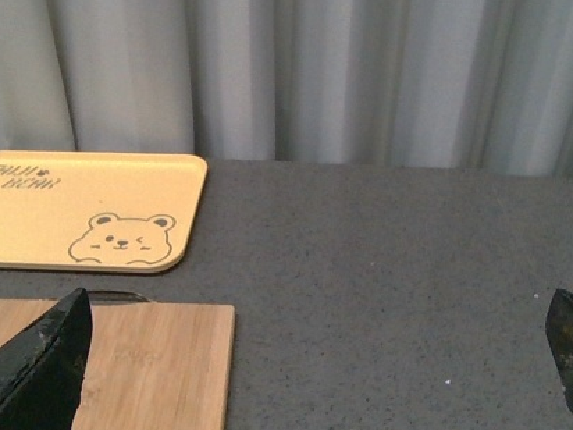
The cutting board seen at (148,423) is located 0.324 m from the end effector's fingertips.
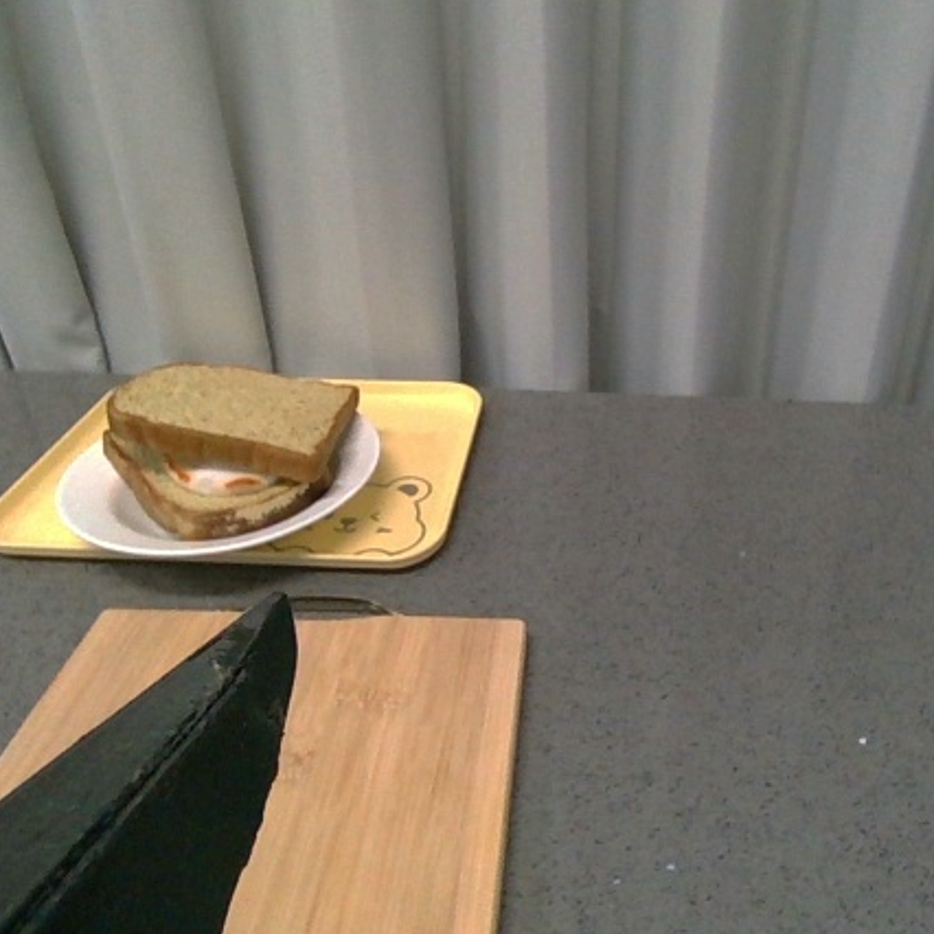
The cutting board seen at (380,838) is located 0.315 m from the end effector's fingertips.
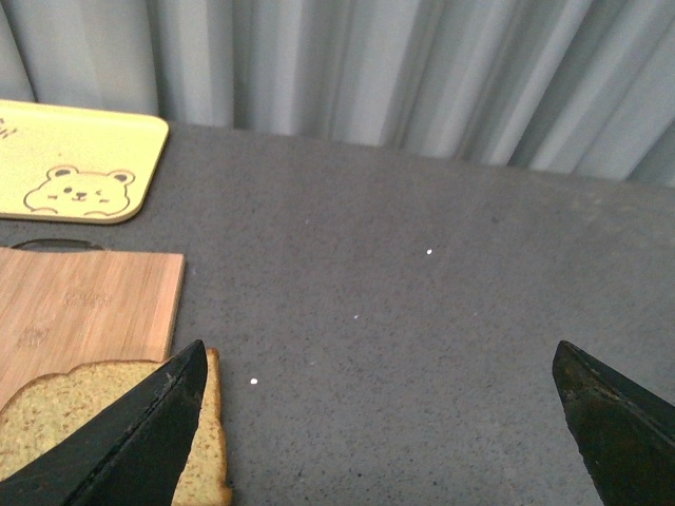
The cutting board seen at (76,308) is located 0.338 m from the end effector's fingertips.
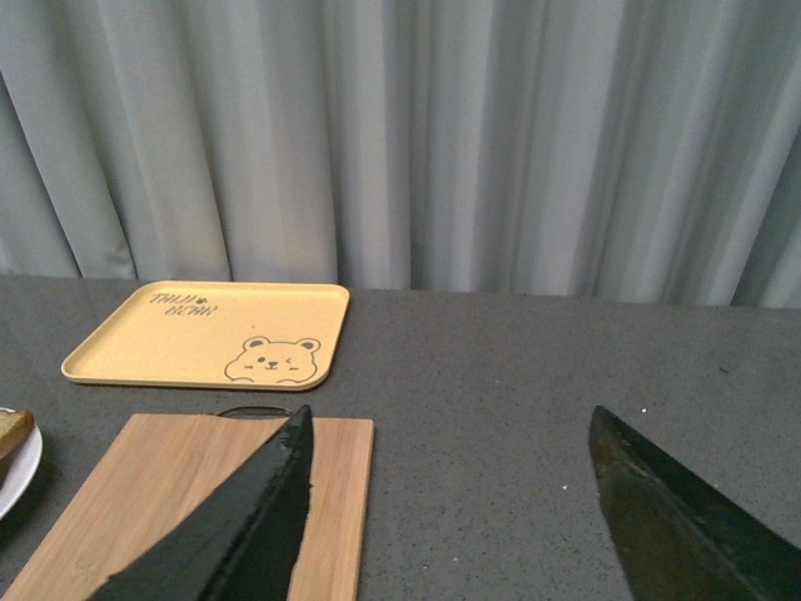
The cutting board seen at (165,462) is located 0.407 m from the end effector's fingertips.
